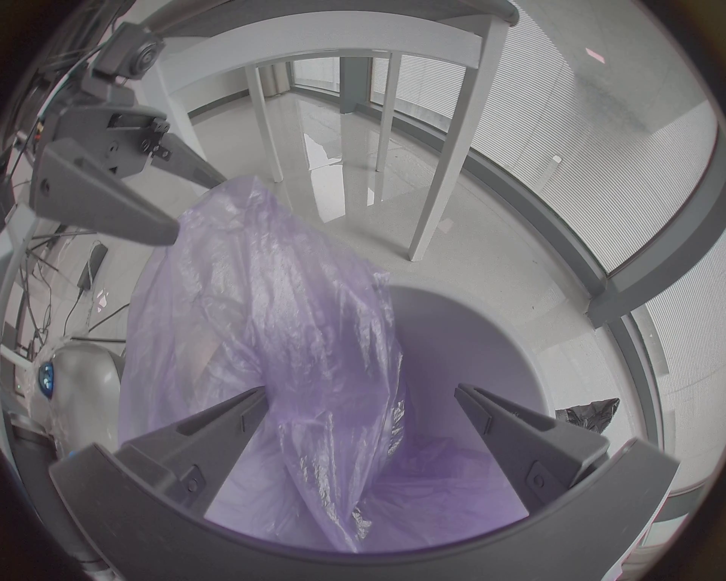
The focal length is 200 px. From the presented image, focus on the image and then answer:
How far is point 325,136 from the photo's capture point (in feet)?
2.354

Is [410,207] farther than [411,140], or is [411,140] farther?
[411,140]

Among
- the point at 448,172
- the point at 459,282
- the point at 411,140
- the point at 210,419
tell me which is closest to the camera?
the point at 210,419

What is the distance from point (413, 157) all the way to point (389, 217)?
376 mm

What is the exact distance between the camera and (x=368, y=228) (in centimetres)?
46.0

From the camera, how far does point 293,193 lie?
530 millimetres

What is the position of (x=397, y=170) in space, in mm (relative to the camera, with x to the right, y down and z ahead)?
(119, -399, 587)

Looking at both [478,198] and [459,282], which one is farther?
[478,198]

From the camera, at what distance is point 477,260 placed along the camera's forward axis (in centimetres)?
42.2

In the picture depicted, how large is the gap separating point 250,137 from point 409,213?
950 mm

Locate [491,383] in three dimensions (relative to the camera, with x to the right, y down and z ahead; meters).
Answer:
(0.107, 0.076, 0.134)

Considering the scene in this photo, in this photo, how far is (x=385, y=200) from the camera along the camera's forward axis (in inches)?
20.14

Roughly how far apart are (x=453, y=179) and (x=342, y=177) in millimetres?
423

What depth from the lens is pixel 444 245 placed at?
44.1 centimetres

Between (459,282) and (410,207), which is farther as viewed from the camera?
(410,207)

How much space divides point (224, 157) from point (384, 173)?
748mm

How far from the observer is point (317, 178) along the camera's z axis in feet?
1.844

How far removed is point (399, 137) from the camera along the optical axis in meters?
0.725

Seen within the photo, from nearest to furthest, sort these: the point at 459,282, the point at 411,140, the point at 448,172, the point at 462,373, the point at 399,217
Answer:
the point at 462,373
the point at 448,172
the point at 459,282
the point at 399,217
the point at 411,140

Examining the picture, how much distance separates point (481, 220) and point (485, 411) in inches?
22.61

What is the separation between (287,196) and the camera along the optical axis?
1.713 feet

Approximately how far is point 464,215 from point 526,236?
216 mm

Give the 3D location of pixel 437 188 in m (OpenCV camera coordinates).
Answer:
(0.112, -0.150, 0.258)
